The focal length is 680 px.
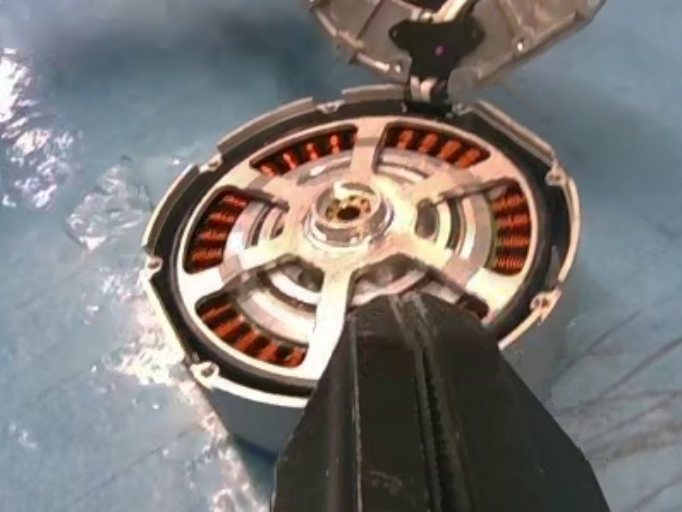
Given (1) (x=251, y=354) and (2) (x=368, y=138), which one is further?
(2) (x=368, y=138)

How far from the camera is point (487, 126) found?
16.2cm

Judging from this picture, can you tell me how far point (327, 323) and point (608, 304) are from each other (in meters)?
0.075

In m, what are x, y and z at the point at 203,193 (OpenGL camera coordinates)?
(-0.033, 0.015, -0.161)

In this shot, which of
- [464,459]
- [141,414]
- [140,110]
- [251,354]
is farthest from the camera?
[140,110]

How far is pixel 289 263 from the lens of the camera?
0.479 ft

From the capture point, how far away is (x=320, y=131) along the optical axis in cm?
17.0

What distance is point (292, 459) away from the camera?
2.84 inches

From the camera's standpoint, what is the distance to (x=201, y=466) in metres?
0.153

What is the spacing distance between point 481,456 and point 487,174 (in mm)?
95

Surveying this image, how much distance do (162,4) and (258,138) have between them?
17.8cm

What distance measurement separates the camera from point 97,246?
0.208 metres

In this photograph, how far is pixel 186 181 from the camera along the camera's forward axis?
0.536 ft

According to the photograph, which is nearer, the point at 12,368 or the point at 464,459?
the point at 464,459

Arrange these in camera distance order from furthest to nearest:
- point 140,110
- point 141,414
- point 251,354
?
point 140,110, point 141,414, point 251,354

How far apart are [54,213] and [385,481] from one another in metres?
0.188

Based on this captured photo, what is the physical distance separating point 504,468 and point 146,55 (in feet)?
0.857

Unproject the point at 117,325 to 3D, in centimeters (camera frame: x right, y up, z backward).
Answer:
(-6.1, -1.9, -18.5)

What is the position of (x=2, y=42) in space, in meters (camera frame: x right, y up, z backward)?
(-0.162, 0.102, -0.317)

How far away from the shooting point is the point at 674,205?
0.183 meters

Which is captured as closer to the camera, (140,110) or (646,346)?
(646,346)

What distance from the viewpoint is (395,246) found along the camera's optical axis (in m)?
0.141

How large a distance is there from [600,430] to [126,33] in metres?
0.256
